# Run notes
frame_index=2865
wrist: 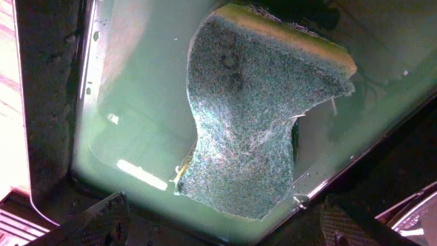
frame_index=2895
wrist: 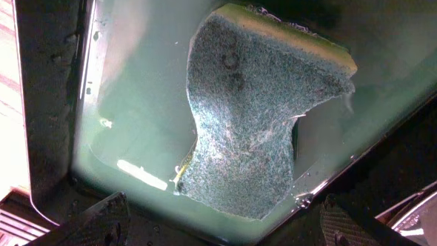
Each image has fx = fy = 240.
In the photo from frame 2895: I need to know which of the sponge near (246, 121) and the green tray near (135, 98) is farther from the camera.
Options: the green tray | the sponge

the green tray

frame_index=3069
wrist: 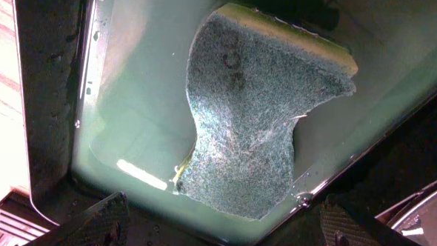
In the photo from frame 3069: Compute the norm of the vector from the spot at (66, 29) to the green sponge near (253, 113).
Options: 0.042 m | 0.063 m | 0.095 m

0.095 m

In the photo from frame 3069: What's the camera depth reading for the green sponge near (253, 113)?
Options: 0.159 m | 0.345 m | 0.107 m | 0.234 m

0.107 m

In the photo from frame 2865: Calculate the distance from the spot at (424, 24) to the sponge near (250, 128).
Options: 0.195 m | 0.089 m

0.089 m

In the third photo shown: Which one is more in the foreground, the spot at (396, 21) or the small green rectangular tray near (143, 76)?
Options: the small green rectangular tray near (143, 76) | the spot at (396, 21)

the spot at (396, 21)

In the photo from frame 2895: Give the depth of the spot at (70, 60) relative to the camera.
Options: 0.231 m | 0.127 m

0.127 m

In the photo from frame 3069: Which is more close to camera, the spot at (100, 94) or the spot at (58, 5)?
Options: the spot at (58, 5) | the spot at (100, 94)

the spot at (58, 5)

